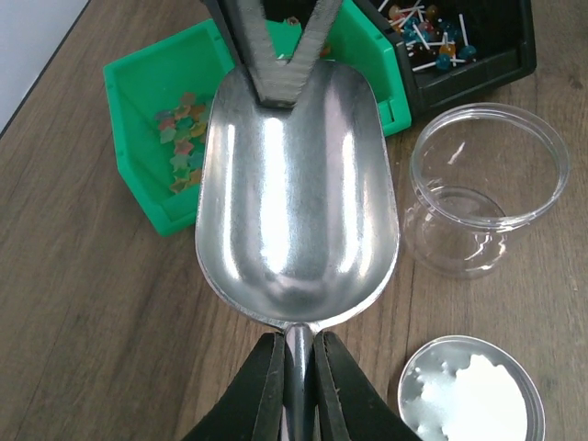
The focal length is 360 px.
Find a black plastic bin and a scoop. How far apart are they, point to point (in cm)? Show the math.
Black plastic bin: pixel (499, 25), depth ≈ 32.2 cm
Scoop: pixel (297, 224), depth ≈ 10.9 cm
Offset across the image ≈ 25.6 cm
Depth offset = 32.2 − 10.9 = 21.3 cm
Distance = √(offset across the image² + depth offset²) = √(25.6² + 21.3²) = 33.3 cm
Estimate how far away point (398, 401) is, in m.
0.24
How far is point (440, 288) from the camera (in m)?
0.28
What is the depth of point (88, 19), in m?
0.55
